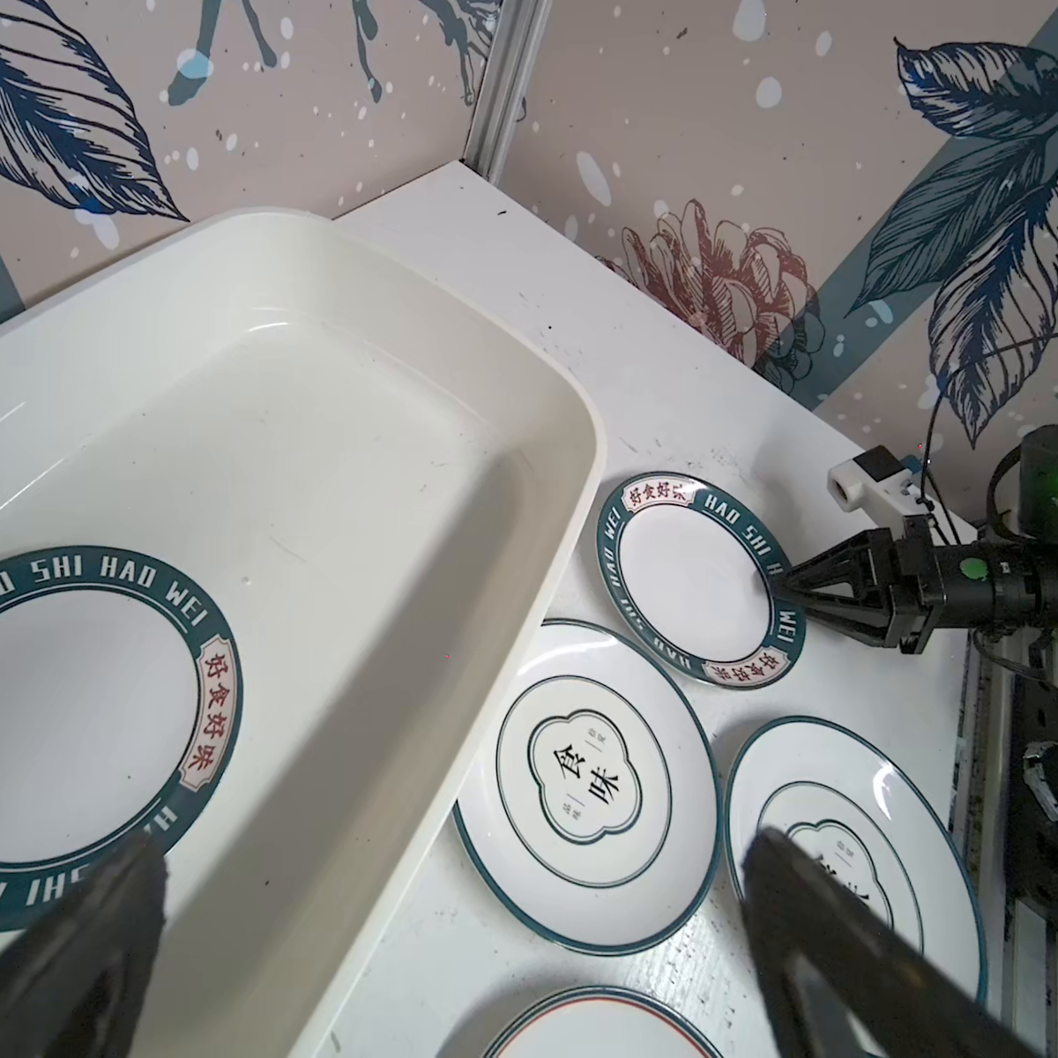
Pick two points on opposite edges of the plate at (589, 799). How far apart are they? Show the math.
Actual size ≈ 17.2 cm
Opposite edges: (539, 932), (664, 673)
Size in pixels = √((664 - 539)² + (932 - 673)²) = 288 px
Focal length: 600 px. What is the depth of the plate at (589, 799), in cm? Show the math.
Distance from the camera = focal length × actual size / size in pixels = 600 × 17.2 / 288 = 35.8 cm
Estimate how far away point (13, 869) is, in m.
0.27
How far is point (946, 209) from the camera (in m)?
0.54
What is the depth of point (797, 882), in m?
0.08
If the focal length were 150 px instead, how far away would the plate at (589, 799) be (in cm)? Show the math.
Distance from the camera = focal length × actual size / size in pixels = 150 × 17.2 / 288 = 9.0 cm
